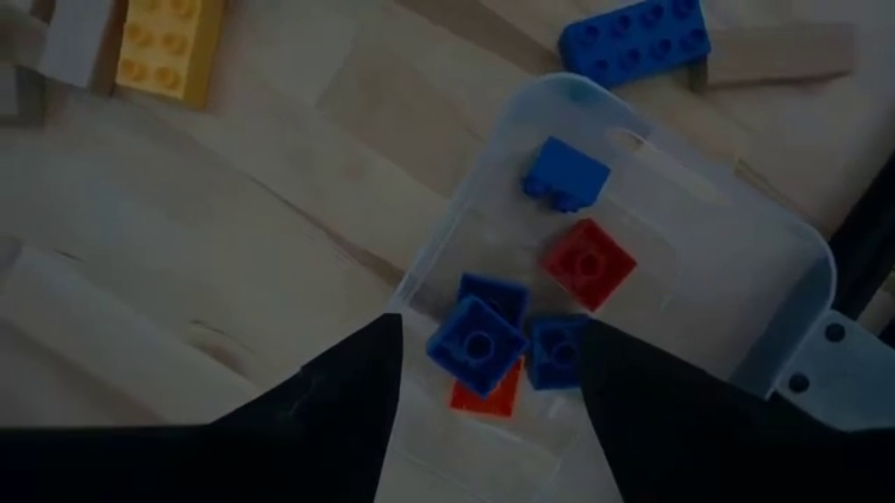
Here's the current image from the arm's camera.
If the wrist camera were rolled a half turn about its viewing axis before the shot, which side of the orange block at (498, 405) would the yellow brick at (172, 27) appear on, right or left?
right
Looking at this photo directly, which side of the picture is the yellow brick at (172, 27) on, right or left?
left
Cropping slivers off the image's lower edge, which object is lost sooner, the yellow brick at (172, 27) or the orange block at (498, 405)?
the orange block
If a banner gradually covered the image from the top down, which of the small blue block at (567, 176) or the orange block at (498, 405) would be hidden first?
the small blue block
